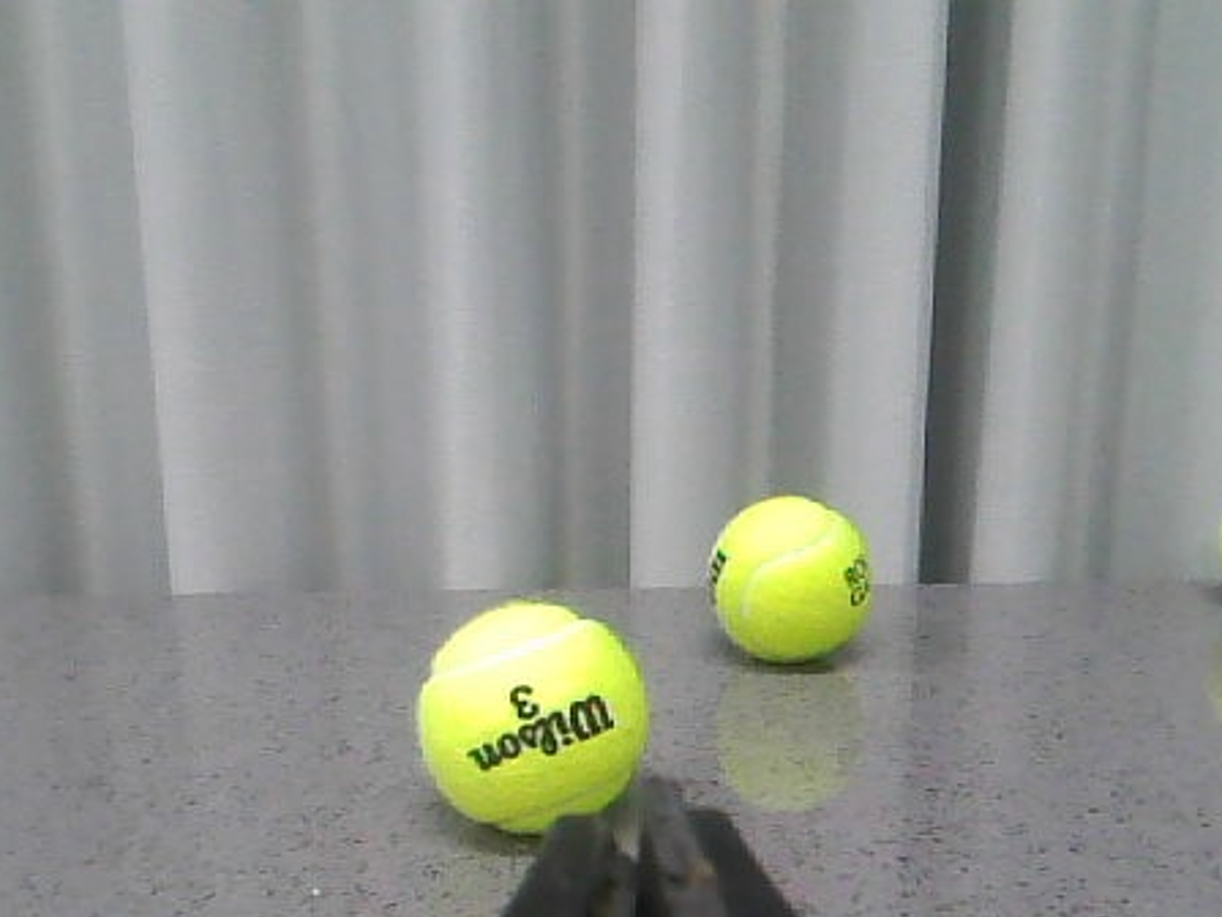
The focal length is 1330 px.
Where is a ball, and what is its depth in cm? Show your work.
Location: (530, 702)
Opposite edges: (424, 754), (639, 674)
Span in pixels = √((639 − 424)² + (754 − 674)²) = 229 px
True span ≈ 6.6 cm
Distance = focal length × true span ÷ span in pixels = 1330 × 6.6 ÷ 229 = 38.3 cm
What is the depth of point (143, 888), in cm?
37.2
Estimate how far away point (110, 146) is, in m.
0.636
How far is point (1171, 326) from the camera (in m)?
0.676
